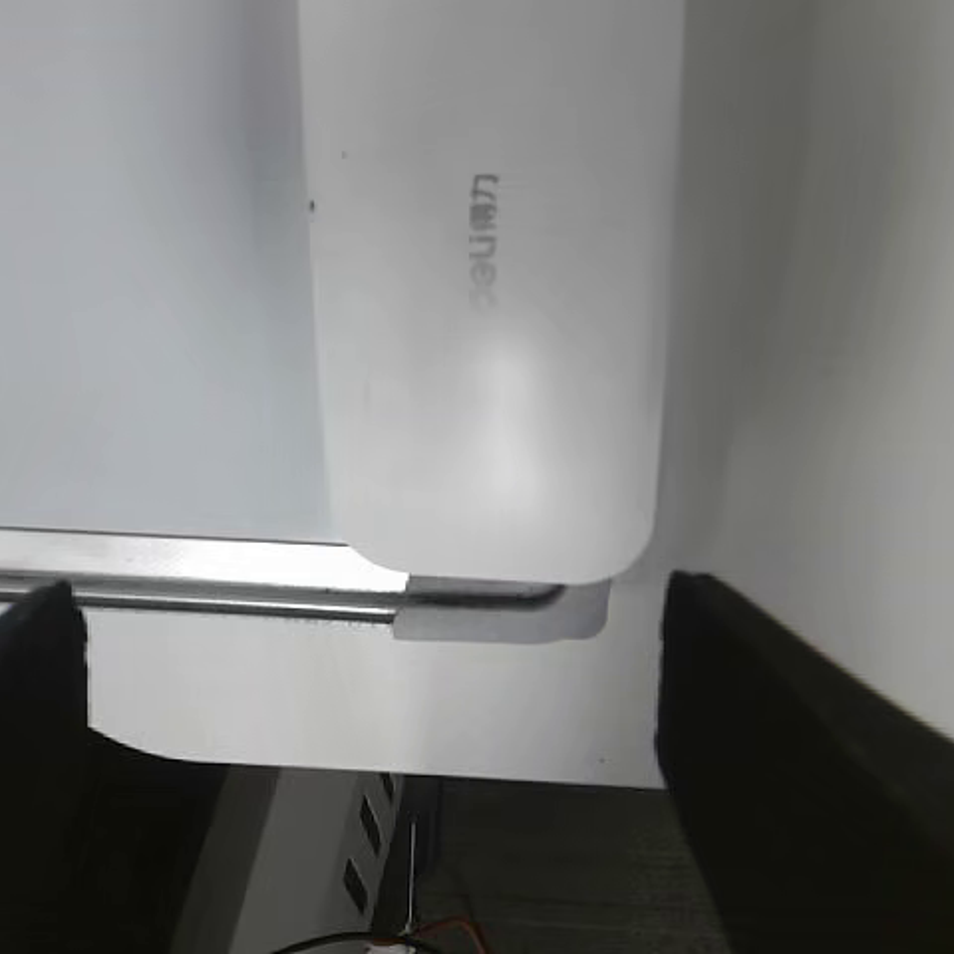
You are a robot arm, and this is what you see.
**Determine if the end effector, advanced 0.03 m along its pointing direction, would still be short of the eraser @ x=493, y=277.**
yes

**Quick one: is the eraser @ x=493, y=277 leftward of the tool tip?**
no

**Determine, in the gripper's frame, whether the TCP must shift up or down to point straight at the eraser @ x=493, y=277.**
up

